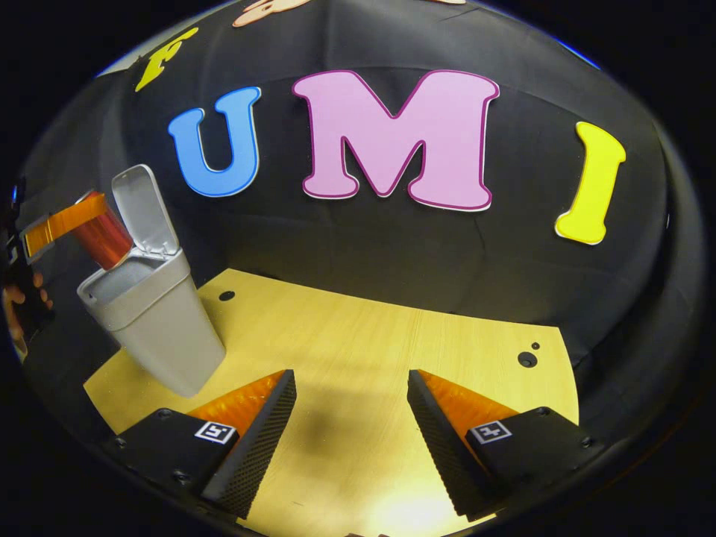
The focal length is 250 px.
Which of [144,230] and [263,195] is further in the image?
[263,195]

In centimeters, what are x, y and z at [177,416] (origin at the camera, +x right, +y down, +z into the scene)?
(-7.4, 7.0, 5.8)

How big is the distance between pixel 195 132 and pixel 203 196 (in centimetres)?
22.0

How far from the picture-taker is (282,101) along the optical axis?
0.339 m

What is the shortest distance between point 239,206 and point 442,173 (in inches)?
19.24

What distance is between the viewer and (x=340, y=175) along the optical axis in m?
0.415

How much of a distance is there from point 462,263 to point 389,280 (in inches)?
7.12

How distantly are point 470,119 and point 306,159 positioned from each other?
1.027 feet

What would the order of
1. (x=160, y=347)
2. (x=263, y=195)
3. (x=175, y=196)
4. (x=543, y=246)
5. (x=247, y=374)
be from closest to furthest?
(x=160, y=347), (x=543, y=246), (x=247, y=374), (x=263, y=195), (x=175, y=196)

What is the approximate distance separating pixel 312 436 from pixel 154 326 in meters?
0.349

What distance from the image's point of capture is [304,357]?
0.475 metres

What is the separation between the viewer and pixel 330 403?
372mm

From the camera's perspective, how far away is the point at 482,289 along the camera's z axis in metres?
0.488

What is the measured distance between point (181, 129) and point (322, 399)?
0.809 meters

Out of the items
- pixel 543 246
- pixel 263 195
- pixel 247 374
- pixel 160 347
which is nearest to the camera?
pixel 160 347

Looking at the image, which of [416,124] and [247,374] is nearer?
[416,124]

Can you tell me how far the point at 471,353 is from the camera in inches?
17.97

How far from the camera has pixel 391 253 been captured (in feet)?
1.663

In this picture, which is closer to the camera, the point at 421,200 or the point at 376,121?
the point at 376,121

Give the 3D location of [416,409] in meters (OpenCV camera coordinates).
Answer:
(0.035, 0.092, 0.113)

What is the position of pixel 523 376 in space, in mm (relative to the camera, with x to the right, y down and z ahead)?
(367, 261, 377)

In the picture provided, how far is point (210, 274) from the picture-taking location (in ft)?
2.566

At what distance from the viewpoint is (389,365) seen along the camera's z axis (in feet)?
1.481
